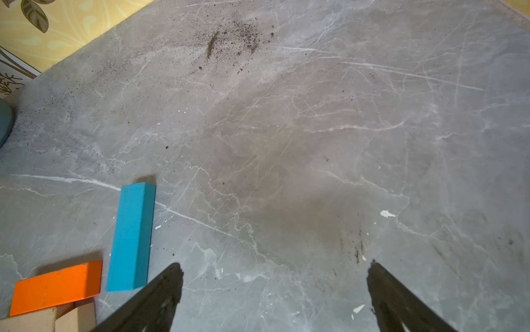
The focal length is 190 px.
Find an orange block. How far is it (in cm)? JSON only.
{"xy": [69, 285], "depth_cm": 17.9}
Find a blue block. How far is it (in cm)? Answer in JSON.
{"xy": [131, 243], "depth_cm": 17.3}
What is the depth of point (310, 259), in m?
0.150
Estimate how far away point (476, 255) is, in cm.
12.8
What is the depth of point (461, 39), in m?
0.174
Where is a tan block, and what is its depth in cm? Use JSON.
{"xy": [78, 321], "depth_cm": 16.9}
